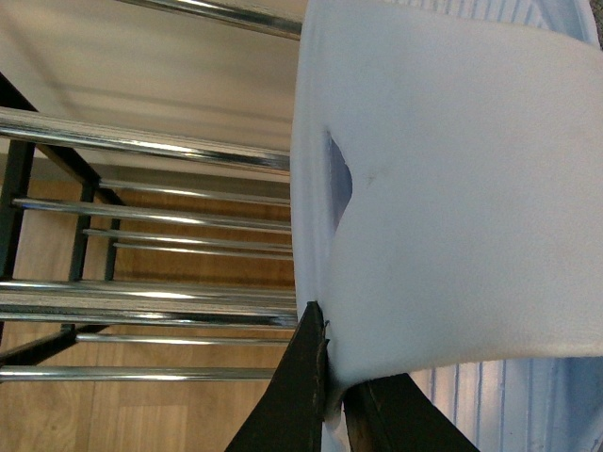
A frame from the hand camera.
**how far apart pixel (339, 370) and the slide sandal seen at (452, 188)
a: 6.7 cm b: 4.1 cm c: 10.9 cm**
b

**Roughly how far is pixel (339, 238) from pixel (343, 37) in the actual scene?
a: 5.7 cm b: 12.0 cm**
a

**If I drew a straight line from pixel (139, 91) to pixel (427, 155), how long would it be?
a: 31.5 cm b: 15.6 cm**
a

